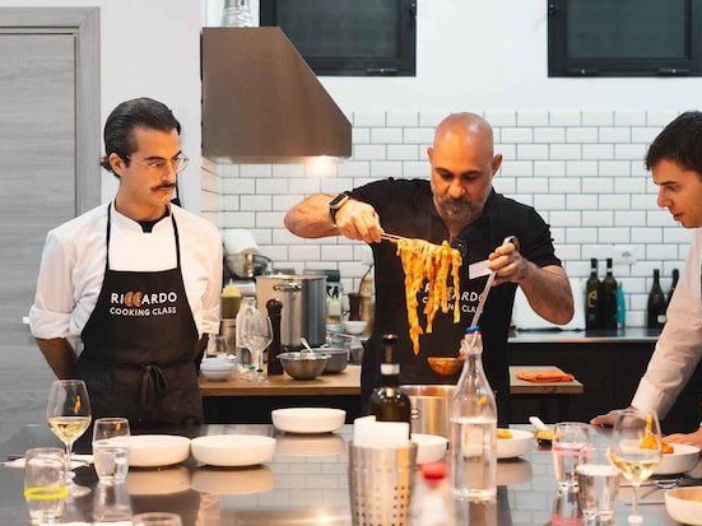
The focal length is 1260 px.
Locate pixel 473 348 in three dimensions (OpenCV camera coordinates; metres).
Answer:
(0.28, 0.19, 2.84)

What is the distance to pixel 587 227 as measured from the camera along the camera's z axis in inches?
293

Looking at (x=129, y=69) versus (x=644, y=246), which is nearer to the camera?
(x=129, y=69)

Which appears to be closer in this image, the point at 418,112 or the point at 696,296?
the point at 696,296

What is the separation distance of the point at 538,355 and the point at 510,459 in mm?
3581

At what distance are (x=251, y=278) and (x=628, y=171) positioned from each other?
2341mm

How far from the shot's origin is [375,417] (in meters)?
2.91

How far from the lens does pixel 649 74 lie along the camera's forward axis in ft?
24.4

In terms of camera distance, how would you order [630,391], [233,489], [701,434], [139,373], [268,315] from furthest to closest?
[630,391], [268,315], [139,373], [701,434], [233,489]

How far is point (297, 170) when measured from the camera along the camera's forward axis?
7429 mm

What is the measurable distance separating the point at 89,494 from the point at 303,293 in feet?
9.77

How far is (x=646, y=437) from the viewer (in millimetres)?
2403

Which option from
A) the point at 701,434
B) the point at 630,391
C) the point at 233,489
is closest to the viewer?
the point at 233,489

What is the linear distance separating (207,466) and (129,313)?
1.16 metres

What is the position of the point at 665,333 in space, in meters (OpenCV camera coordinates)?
(1.08, 0.24, 4.31)

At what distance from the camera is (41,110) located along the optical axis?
18.7ft

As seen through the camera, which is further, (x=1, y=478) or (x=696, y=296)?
(x=696, y=296)

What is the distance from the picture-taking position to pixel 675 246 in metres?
7.45

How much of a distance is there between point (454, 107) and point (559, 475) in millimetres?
4907

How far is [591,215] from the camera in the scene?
293 inches

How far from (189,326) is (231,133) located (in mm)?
1725

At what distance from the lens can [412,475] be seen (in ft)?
7.50

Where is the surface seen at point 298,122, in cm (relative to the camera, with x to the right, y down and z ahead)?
(-24, -65, 586)
